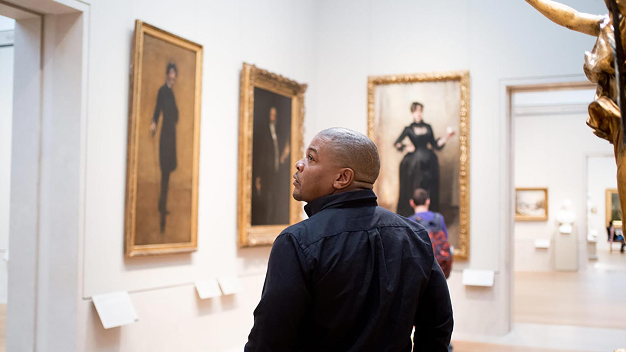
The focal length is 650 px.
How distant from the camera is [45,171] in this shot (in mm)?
7207

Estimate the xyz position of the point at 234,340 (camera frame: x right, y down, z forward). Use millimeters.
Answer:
(-1208, 2515, 9906)

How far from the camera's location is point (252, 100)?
10266 millimetres

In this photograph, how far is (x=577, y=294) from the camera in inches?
706

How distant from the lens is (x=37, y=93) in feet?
23.9

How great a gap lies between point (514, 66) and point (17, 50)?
8213 millimetres

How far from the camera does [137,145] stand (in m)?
7.82

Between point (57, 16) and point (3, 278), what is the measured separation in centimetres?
300

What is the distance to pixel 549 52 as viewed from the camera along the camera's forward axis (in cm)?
1150

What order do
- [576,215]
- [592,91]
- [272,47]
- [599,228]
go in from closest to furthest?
[272,47] → [592,91] → [576,215] → [599,228]

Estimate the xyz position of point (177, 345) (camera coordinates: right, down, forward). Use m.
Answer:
(-1.80, 2.26, 8.59)

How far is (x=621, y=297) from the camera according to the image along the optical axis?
17.7 meters

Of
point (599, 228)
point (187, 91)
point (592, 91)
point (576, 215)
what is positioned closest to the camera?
point (187, 91)

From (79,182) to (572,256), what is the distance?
23.5 metres

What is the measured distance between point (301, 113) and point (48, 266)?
566 centimetres

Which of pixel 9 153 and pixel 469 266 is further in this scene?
pixel 469 266

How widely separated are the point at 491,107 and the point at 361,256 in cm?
931

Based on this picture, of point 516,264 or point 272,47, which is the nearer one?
point 272,47

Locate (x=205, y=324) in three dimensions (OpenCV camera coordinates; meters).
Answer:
(-1.53, 2.13, 9.25)

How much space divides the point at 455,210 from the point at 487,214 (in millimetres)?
565

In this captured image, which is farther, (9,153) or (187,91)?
(187,91)

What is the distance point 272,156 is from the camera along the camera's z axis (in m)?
10.9

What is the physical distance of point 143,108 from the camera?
793 centimetres
